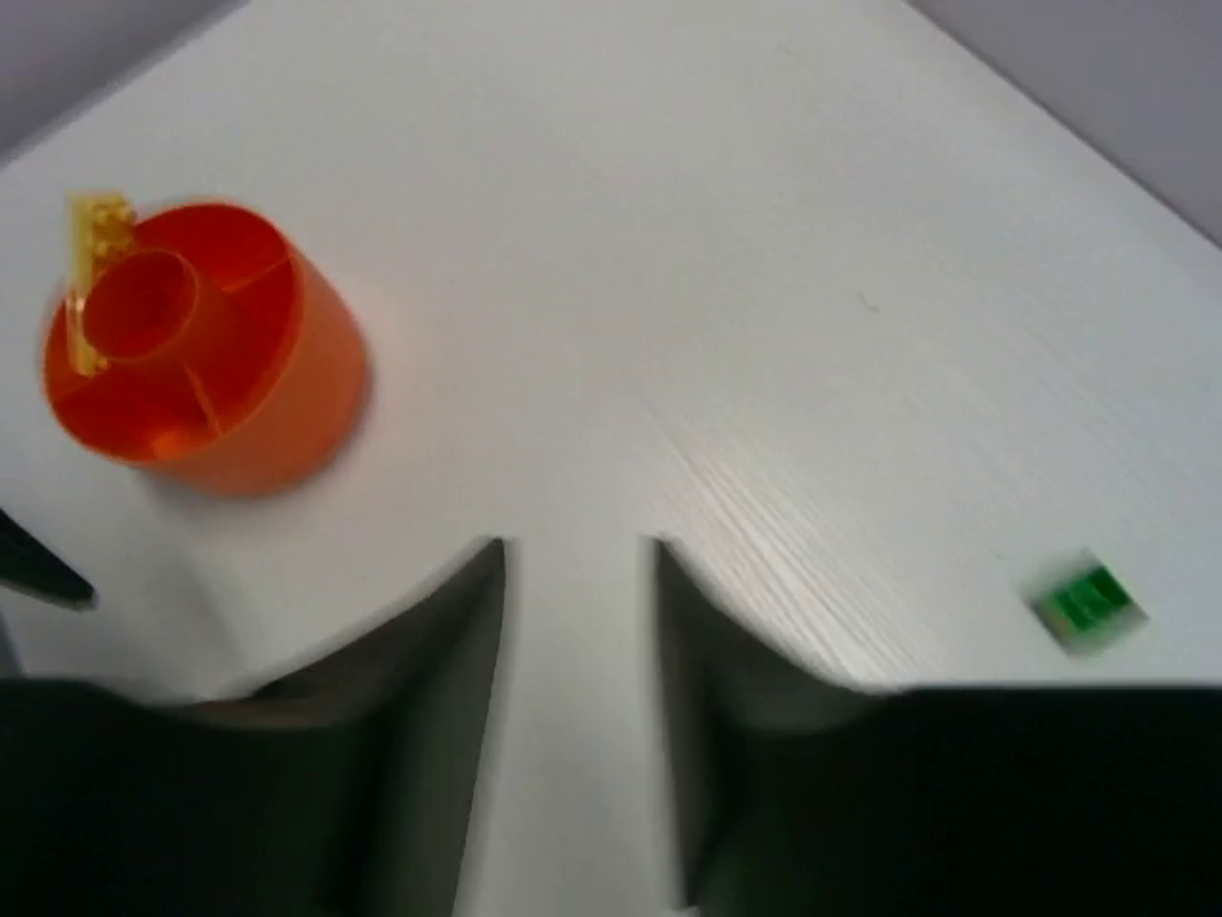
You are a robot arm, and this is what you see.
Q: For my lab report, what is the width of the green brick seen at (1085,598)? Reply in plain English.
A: From the image, the width of the green brick seen at (1085,598) is estimated at 3.9 cm.
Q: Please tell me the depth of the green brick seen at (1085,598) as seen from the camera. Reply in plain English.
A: The green brick seen at (1085,598) is at a depth of 36.8 cm.
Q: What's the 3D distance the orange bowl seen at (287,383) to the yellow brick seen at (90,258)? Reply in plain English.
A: Between the orange bowl seen at (287,383) and the yellow brick seen at (90,258), the distance is 12.2 cm.
